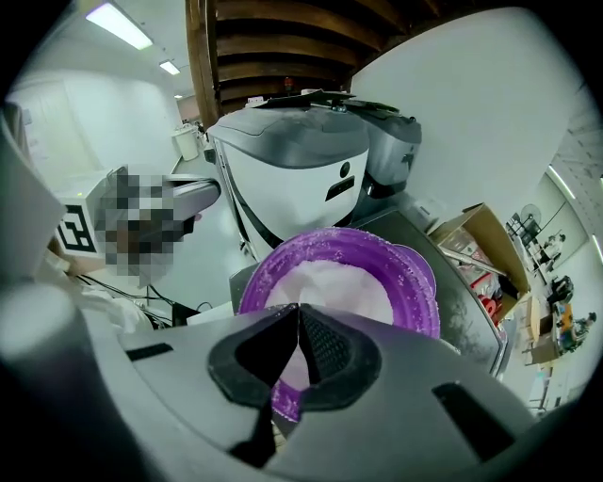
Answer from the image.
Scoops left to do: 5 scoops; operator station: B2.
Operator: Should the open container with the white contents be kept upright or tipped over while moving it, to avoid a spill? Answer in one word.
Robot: Upright
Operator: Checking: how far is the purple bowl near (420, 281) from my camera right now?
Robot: approx. 4.3 inches
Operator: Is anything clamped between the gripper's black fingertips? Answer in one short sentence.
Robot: No, nothing appears to be clamped between the fingertips.
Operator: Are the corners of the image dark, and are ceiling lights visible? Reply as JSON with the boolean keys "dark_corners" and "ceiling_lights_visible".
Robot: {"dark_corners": true, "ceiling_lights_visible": true}
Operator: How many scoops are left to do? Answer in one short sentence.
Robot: There are 5 scoops left to do.
